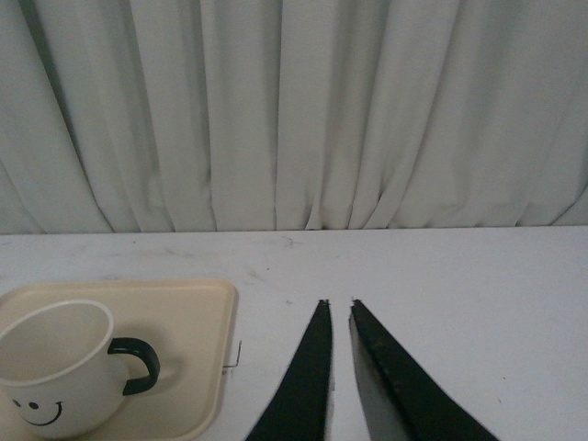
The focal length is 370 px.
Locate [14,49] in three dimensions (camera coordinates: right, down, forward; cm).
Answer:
(-34.1, -21.4, 44.2)

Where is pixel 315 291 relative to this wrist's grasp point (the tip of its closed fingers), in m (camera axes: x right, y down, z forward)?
(0.021, 0.068, 0.398)

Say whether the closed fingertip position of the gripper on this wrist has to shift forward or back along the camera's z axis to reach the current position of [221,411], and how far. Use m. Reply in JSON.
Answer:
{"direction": "forward", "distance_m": 0.247}

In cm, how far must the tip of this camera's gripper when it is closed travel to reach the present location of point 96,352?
27.3

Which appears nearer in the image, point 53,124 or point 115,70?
point 115,70

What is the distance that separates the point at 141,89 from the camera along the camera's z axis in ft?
1.572

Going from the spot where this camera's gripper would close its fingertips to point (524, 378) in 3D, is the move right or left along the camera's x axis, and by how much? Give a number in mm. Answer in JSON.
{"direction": "right", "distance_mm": 233}

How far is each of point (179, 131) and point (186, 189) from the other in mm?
96

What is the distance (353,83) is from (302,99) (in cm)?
7.6

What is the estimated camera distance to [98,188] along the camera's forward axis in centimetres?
56.5

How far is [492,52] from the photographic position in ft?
1.533

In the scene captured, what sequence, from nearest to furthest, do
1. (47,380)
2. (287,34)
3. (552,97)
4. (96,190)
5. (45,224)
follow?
(47,380), (287,34), (552,97), (96,190), (45,224)

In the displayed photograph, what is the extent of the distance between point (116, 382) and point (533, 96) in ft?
1.972

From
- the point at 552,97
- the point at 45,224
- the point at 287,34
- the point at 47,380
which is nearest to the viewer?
the point at 47,380

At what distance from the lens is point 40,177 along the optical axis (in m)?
0.546

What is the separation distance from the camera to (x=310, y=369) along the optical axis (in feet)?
0.235

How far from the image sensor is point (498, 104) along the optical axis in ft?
1.638

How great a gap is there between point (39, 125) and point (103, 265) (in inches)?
8.44

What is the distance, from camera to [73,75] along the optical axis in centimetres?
47.1

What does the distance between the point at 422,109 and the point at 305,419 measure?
0.498 m

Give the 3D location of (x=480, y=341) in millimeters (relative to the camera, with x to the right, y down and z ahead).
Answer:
(217, 136, 423)

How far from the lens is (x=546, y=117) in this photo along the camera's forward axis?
19.93 inches

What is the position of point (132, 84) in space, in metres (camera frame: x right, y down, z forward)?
(-0.210, -0.183, 0.471)

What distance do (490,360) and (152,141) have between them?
0.514 metres

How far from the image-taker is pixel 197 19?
17.05 inches

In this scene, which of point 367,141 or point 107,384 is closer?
point 107,384

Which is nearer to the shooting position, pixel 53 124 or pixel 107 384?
pixel 107 384
